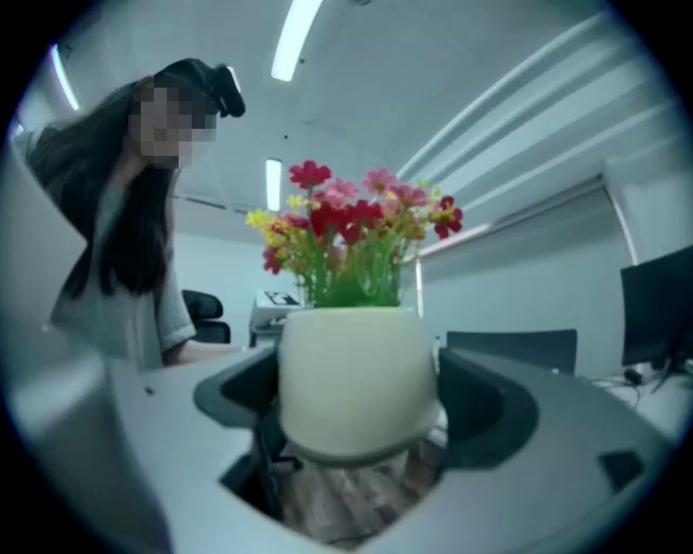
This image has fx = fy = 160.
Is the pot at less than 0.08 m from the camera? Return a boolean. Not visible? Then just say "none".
true
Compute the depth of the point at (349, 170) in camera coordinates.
2.24 m
